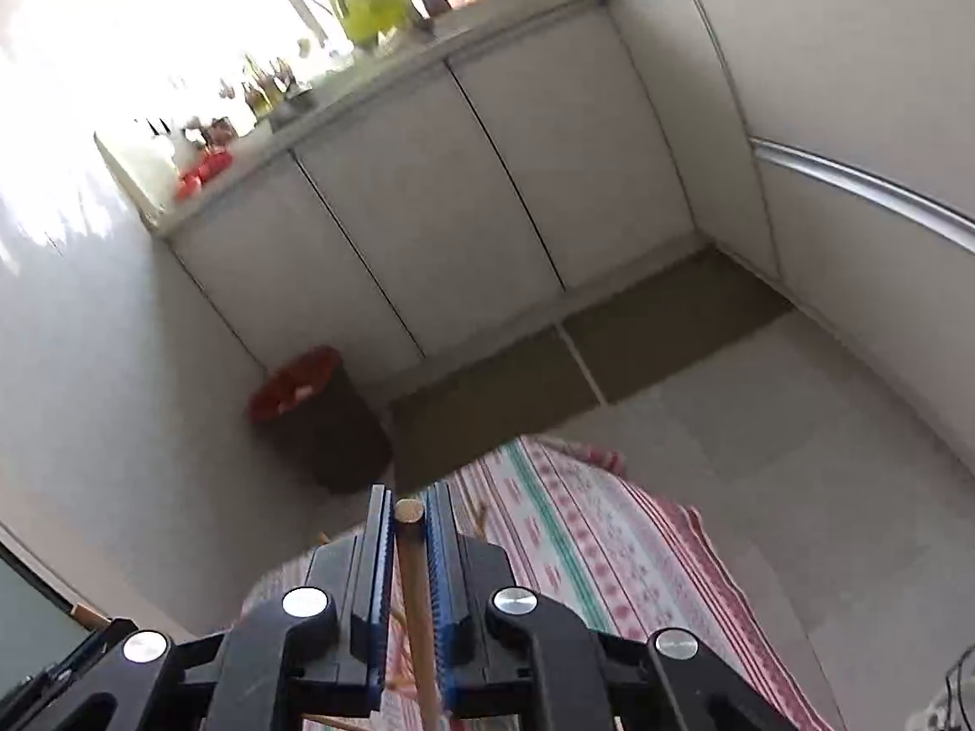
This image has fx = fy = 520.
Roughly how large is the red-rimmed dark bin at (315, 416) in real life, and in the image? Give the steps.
Actual span ~ 36.9 cm
Opposite edges: (283, 366), (356, 491)
Span in pixels = sqrt((356 - 283)**2 + (491 - 366)**2) = 145 px
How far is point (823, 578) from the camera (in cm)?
50.4
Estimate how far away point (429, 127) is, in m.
1.067
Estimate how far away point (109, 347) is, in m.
0.876
